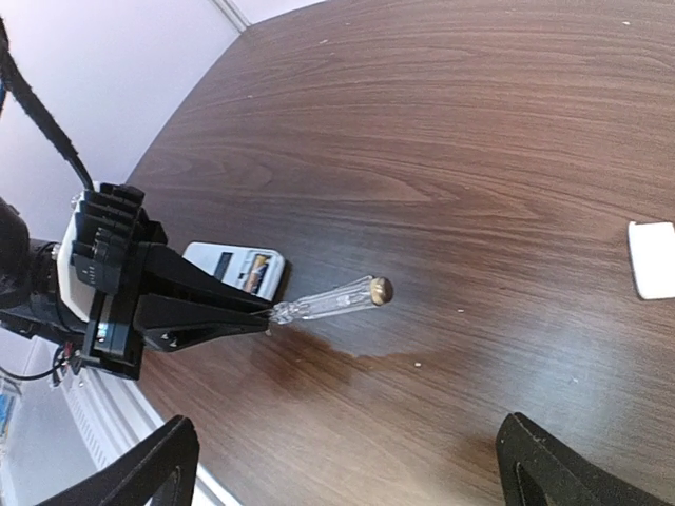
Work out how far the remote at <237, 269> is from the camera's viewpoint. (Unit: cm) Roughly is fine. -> roughly 30 centimetres
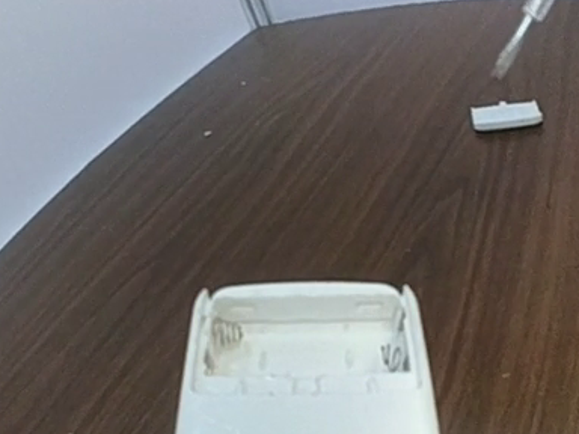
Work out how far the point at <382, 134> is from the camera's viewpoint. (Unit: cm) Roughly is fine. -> roughly 37 centimetres
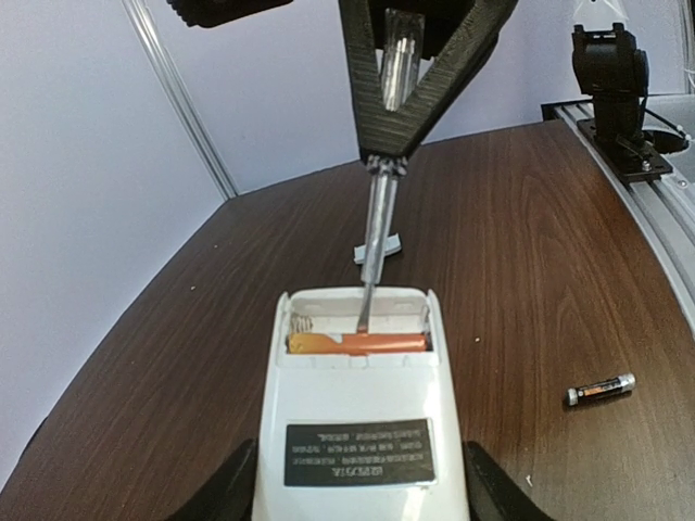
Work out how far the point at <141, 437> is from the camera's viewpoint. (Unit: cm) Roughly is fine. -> roughly 28 centimetres
